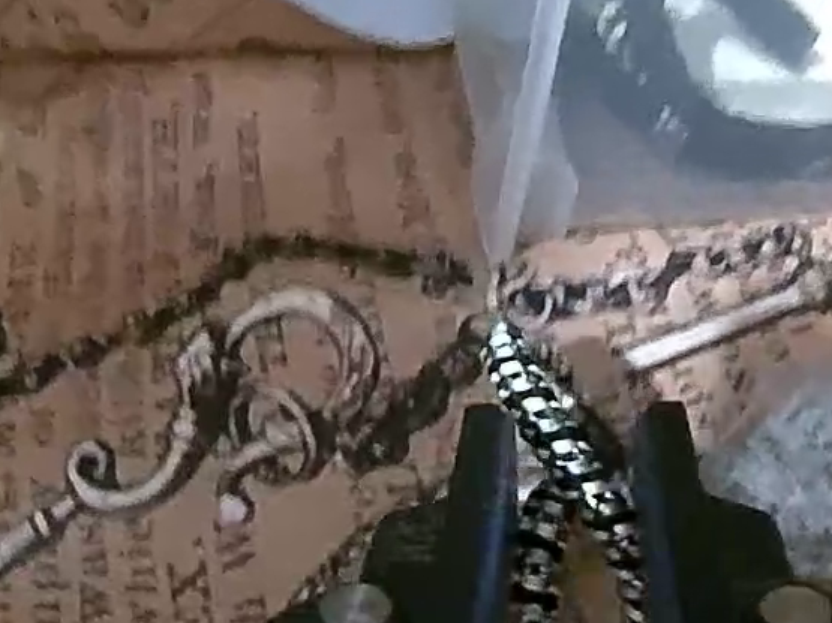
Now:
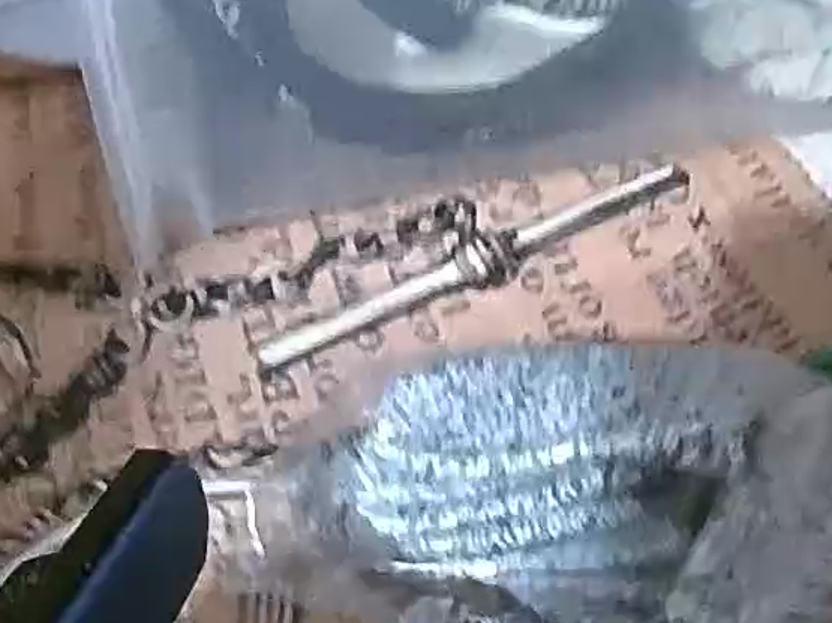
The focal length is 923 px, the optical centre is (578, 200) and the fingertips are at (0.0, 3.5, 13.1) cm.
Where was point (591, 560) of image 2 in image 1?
out of view
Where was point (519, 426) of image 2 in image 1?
out of view
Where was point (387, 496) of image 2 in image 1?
[819, 497]
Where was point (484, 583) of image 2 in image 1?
out of view
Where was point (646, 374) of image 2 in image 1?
out of view
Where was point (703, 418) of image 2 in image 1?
out of view
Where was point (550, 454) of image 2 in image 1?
out of view
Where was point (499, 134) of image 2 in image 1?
[827, 168]
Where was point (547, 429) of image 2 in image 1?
out of view
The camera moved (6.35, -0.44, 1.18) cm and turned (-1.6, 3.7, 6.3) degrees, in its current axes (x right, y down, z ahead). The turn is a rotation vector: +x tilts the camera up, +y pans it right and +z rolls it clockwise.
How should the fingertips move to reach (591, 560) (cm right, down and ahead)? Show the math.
Same point in image 1: out of view, so can't triangulate
Depth by eye ≈ 11.9 cm
Right of the camera ≈ 0.2 cm
Down from the camera ≈ 4.9 cm
Offset = (right, down, depth) − fingertips = (0.2, 4.9, 11.9) − (0.0, 3.5, 13.1) = (0.2, 1.4, -1.2) cm
If I closed now, would that point be between the fingertips? maybe
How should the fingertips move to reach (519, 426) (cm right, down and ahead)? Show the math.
Same point in image 1: out of view, so can't triangulate
Depth by eye ≈ 13.0 cm
Right of the camera = (x − centre x) × depth / focal length = (519 − 578) × 13.0 / 923 = -0.8 cm
Down from the camera = (y − centre y) × depth / focal length = (426 − 200) × 13.0 / 923 = 3.2 cm
Offset = (right, down, depth) − fingertips = (-0.8, 3.2, 13.0) − (0.0, 3.5, 13.1) = (-0.8, -0.3, -0.1) cm
If I closed now, would that point be between the fingertips? yes
